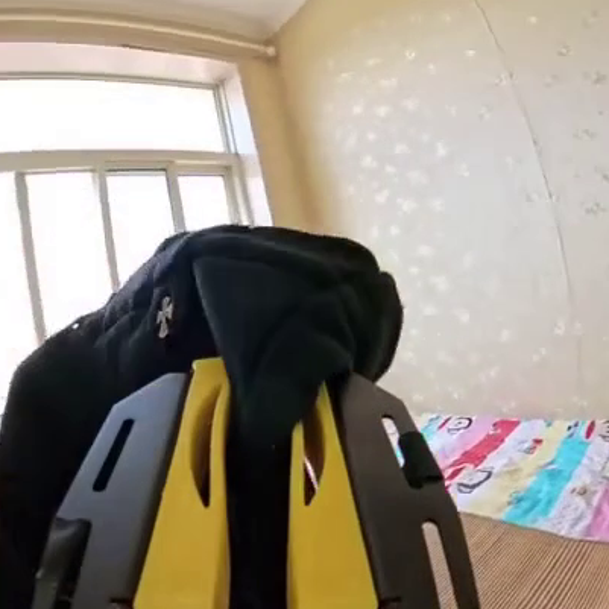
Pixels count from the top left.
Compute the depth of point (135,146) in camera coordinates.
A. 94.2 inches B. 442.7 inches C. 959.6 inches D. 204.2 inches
A. 94.2 inches
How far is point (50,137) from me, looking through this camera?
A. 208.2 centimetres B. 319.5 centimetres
A. 208.2 centimetres
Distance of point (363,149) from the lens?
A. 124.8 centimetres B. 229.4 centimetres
B. 229.4 centimetres
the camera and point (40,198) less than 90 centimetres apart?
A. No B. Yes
A. No
